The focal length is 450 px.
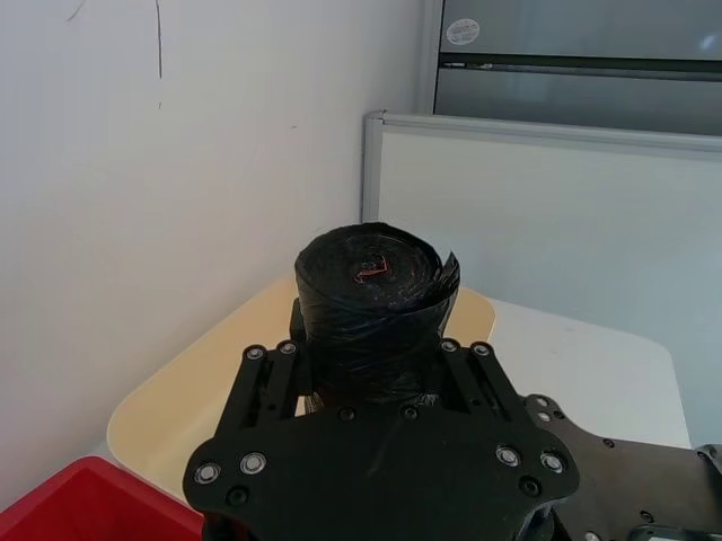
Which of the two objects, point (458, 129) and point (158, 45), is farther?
point (458, 129)

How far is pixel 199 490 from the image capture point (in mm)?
94

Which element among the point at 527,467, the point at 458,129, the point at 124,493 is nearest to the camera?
the point at 527,467

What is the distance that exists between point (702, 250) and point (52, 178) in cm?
80.7

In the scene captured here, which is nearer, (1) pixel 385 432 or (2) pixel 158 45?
(1) pixel 385 432

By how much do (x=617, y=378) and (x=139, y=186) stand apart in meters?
0.555

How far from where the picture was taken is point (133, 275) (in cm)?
41.7

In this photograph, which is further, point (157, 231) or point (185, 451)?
point (157, 231)

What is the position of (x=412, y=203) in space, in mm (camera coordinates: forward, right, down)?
(819, 93, -133)

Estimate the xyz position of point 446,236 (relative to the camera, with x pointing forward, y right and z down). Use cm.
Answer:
(81.8, 15.5, -7.3)

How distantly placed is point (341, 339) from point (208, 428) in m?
0.340

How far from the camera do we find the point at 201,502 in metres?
0.091

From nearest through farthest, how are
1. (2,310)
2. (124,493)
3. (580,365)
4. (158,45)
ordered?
(124,493), (2,310), (158,45), (580,365)

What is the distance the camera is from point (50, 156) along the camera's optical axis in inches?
12.83

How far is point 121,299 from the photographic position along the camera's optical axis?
40.9 cm

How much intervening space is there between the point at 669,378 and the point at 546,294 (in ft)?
0.913

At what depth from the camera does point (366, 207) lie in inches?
33.93

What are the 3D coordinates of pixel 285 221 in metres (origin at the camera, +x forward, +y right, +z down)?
(0.637, -0.108, -0.077)

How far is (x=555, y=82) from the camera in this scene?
2.883 feet

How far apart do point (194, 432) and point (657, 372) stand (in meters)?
0.526

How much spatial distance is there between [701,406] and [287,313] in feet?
2.378

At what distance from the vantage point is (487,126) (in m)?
0.706

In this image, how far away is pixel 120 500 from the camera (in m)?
0.298
